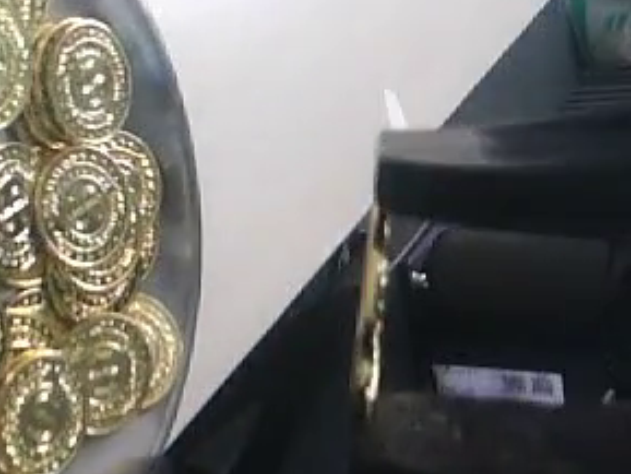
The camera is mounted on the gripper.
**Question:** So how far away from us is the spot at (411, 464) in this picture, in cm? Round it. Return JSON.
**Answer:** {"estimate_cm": 15}

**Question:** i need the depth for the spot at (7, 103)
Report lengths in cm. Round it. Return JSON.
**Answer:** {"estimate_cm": 28}

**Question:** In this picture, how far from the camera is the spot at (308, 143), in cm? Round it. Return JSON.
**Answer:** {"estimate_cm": 45}

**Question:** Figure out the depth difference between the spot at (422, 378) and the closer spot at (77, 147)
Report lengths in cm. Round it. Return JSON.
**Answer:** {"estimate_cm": 19}

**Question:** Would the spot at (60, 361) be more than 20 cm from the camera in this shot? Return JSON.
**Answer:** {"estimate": true}

